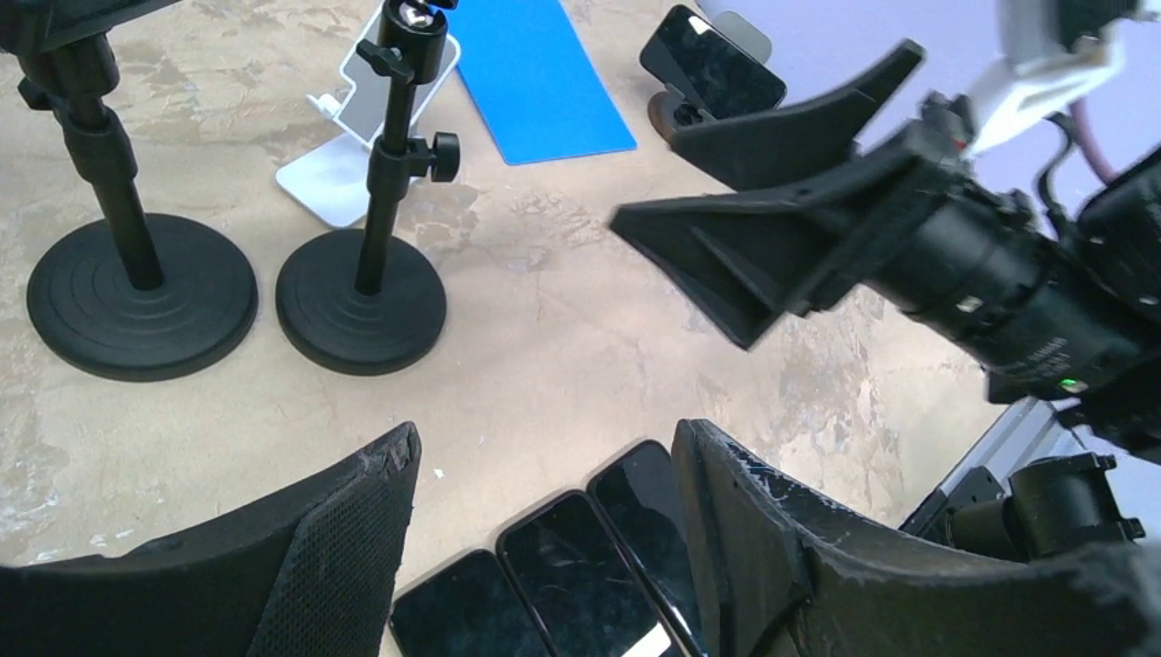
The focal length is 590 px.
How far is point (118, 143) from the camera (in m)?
0.251
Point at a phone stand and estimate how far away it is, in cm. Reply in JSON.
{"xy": [360, 297], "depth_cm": 39.4}
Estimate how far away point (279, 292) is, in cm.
38.0
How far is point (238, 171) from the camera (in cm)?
42.3
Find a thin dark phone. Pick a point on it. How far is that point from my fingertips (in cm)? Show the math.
Where the fingertips would meet: at (558, 433), depth ≈ 14.8 cm
Thin dark phone: at (557, 553), depth ≈ 37.9 cm
Forward = object depth − fingertip depth = 37.9 − 14.8 = 23.1 cm
Right of the fingertips ≈ -1.2 cm
Down from the fingertips ≈ 11.7 cm
Total distance = √(forward² + right² + down²) = √(23.1² + (-1.2)² + 11.7²) = 25.9 cm
